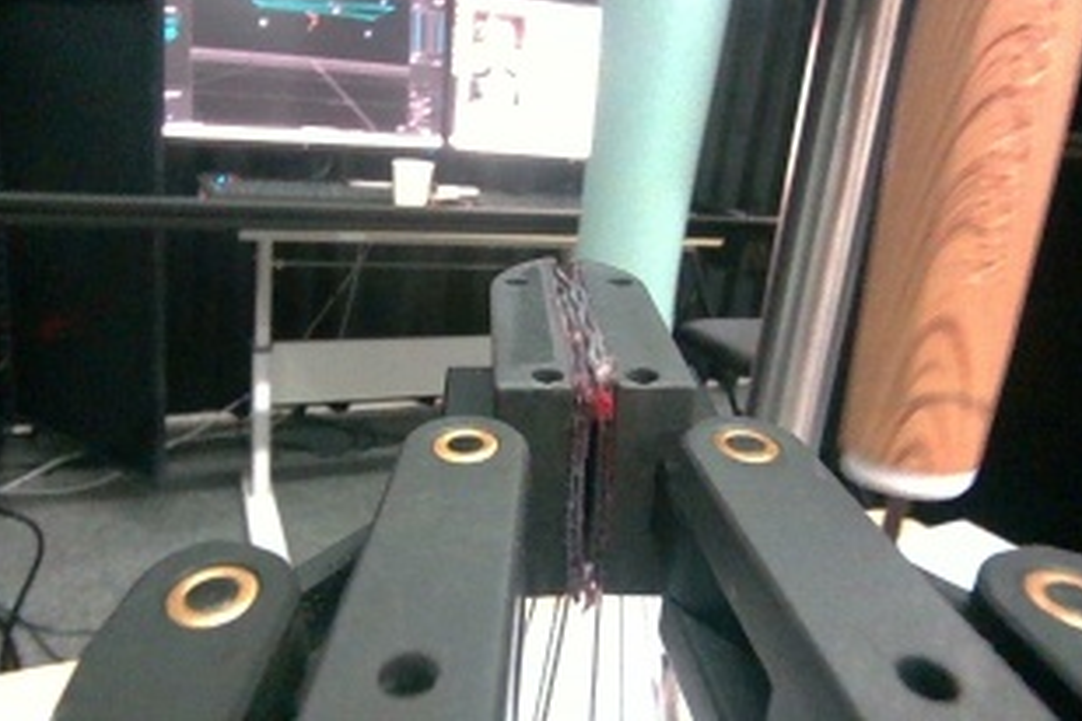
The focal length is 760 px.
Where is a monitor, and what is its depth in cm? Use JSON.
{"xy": [306, 47], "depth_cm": 146.2}
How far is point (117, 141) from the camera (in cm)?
141.9
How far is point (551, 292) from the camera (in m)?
0.113
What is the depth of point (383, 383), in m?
1.731
